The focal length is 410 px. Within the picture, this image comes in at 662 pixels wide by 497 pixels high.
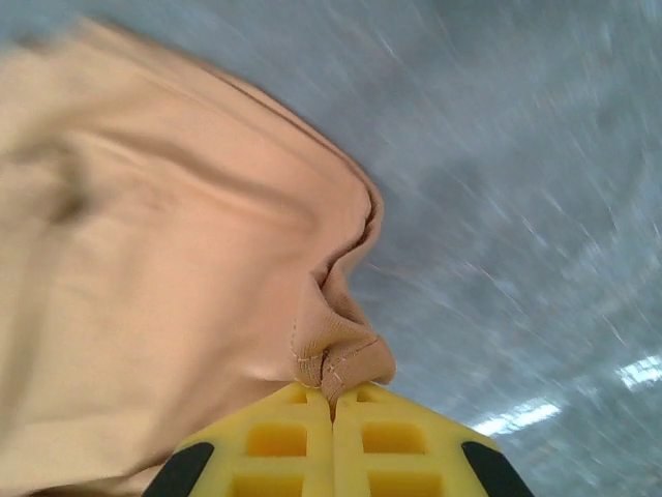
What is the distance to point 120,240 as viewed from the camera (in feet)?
0.777

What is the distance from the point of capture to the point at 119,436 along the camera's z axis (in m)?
0.255

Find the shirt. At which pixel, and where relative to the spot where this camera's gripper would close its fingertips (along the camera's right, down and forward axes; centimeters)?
(156, 260), offset (-10.5, -2.6, 14.4)

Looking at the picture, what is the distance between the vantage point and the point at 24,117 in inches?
9.46

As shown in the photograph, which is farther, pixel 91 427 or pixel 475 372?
pixel 91 427

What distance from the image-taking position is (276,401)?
0.078m

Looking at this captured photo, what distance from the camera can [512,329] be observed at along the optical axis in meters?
0.198

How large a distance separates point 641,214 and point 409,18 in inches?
5.43

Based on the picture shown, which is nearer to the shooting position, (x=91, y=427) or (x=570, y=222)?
(x=570, y=222)

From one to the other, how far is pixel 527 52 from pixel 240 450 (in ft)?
0.635

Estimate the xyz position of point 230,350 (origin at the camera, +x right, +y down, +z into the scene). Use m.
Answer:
(-0.061, 0.061, 0.233)

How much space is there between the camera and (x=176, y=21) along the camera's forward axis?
22.2 cm

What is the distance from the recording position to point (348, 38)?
0.199m

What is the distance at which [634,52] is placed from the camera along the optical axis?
16.8 centimetres

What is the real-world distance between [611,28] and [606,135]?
0.044m

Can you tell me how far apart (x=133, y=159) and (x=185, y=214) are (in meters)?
0.042

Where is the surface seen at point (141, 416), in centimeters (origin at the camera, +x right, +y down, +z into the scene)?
(-12.1, 10.7, 24.9)

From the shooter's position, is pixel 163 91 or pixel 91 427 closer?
pixel 163 91
